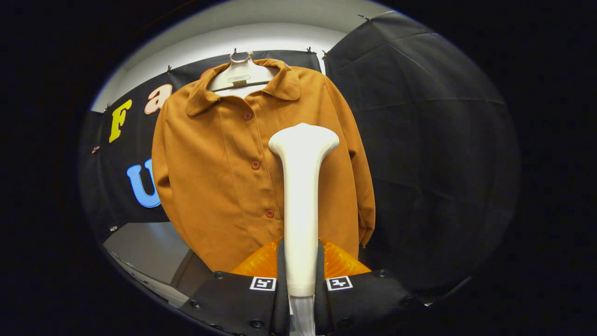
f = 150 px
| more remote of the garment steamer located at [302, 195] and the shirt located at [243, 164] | the shirt |
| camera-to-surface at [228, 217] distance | 23.9 cm |
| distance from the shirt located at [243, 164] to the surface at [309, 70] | 29.8 cm |
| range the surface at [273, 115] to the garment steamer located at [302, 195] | 19.7 cm |
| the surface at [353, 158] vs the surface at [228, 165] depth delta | 6.9 cm |
